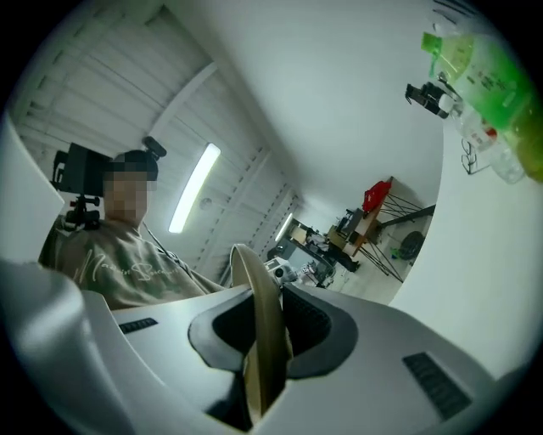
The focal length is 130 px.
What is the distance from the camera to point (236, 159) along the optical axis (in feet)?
6.850

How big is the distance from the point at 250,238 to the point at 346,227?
9.517 feet

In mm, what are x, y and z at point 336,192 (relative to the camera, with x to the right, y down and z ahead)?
(1326, -568, 2502)

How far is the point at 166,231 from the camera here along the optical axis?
1.689 metres

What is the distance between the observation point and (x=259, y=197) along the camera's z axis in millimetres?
3326

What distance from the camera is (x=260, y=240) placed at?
438.0cm

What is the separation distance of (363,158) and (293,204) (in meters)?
3.340

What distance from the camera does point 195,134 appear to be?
1.323 m

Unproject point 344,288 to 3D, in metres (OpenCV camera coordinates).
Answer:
(1.673, 1.632, 2.591)

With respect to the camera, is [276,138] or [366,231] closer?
[366,231]

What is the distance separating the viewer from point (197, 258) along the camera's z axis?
2.605 metres

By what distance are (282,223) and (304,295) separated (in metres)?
4.434

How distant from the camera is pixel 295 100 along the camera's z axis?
99.6cm

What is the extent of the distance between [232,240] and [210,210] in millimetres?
1311

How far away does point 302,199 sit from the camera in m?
4.578

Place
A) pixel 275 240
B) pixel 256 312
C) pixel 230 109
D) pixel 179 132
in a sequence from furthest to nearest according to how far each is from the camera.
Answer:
pixel 275 240
pixel 230 109
pixel 179 132
pixel 256 312

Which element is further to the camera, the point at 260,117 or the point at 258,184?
the point at 258,184

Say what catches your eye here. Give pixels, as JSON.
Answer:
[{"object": "case", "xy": [257, 327]}]
